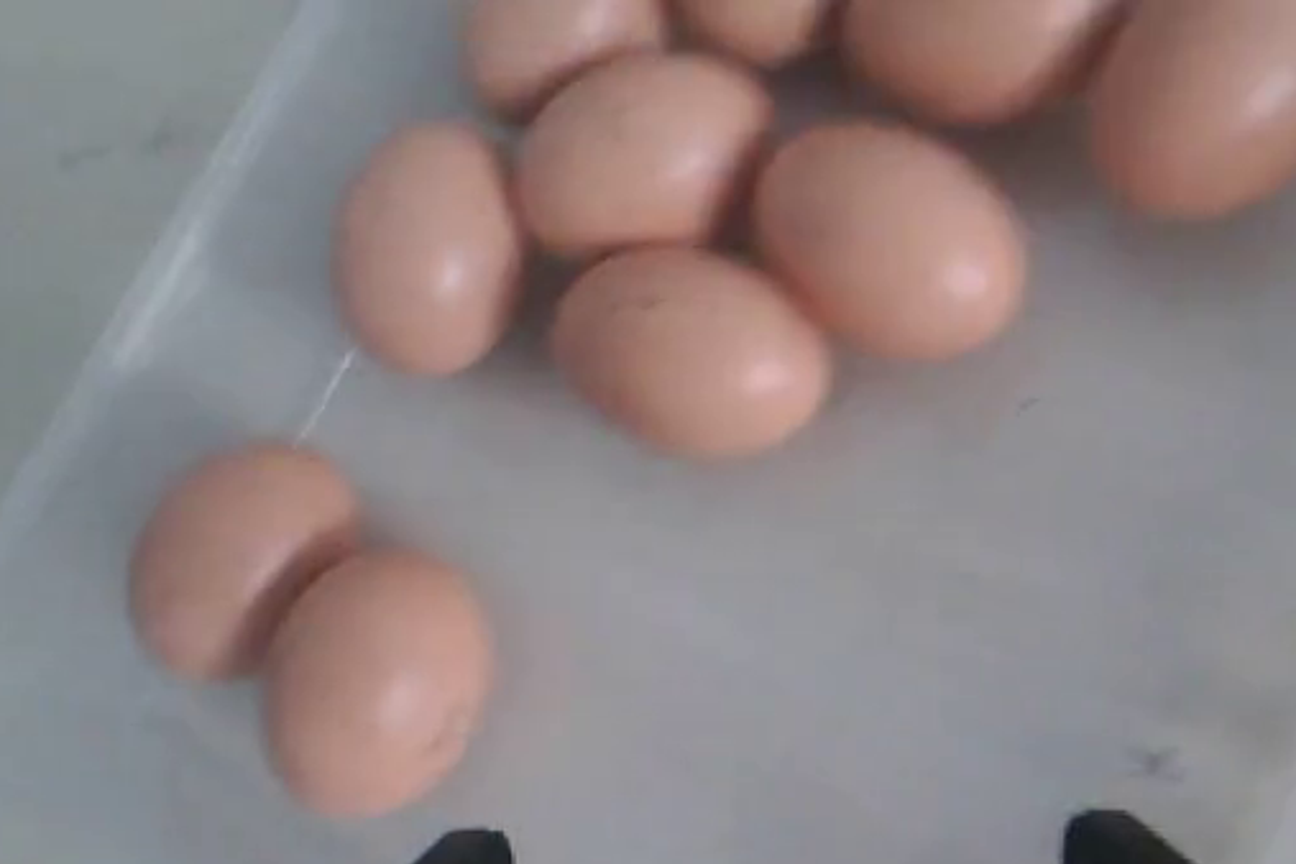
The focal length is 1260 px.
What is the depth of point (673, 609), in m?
0.28
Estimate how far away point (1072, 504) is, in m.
0.26
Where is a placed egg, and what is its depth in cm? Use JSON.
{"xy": [676, 338], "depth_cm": 24.5}
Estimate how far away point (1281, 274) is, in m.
0.27
